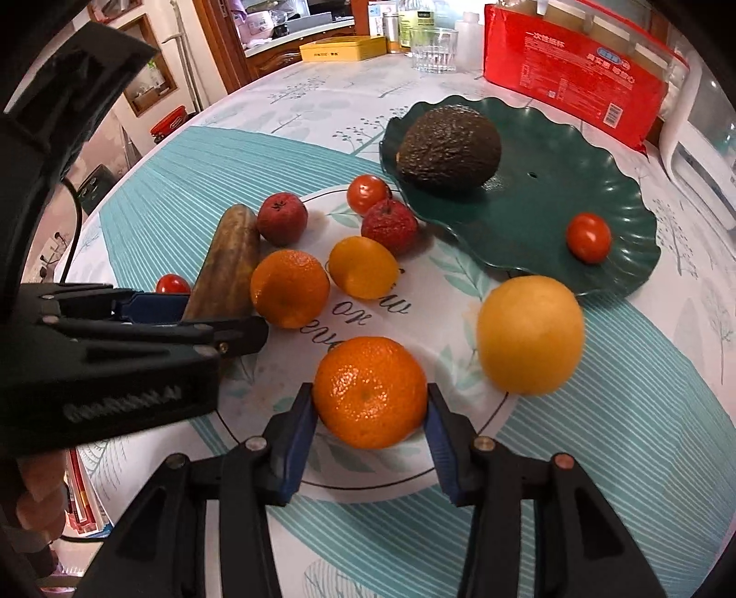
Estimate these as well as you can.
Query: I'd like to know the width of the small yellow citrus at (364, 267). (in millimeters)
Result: 36 mm
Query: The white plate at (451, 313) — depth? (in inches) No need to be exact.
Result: 6 in
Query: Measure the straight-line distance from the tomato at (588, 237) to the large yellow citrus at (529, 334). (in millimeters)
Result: 98 mm
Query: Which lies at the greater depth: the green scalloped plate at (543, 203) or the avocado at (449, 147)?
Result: the green scalloped plate
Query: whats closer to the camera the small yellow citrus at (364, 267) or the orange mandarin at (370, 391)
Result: the orange mandarin
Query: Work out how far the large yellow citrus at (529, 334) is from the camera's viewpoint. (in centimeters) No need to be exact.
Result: 9 cm
